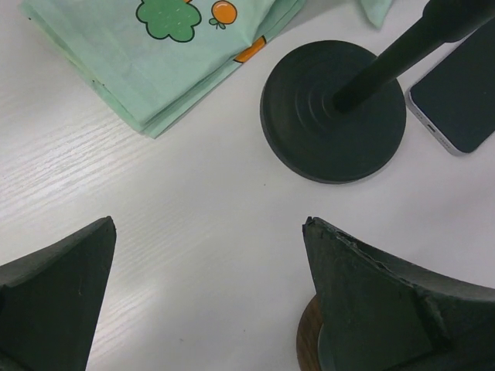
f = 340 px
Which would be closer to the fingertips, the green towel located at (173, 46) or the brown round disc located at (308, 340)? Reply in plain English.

For the green towel located at (173, 46) versus the brown round disc located at (308, 340), the item nearer the tool tip is the brown round disc.

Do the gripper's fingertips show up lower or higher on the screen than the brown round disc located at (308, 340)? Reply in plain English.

In the image, the gripper's fingertips appear higher than the brown round disc located at (308, 340).

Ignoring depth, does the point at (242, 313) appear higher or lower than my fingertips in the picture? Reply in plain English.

The point at (242, 313) is lower in the picture.

